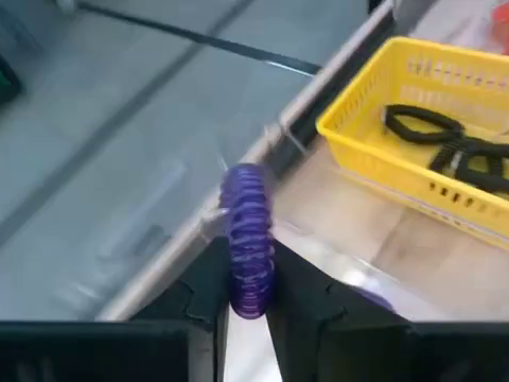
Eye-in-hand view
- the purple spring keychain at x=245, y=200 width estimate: 1 cm
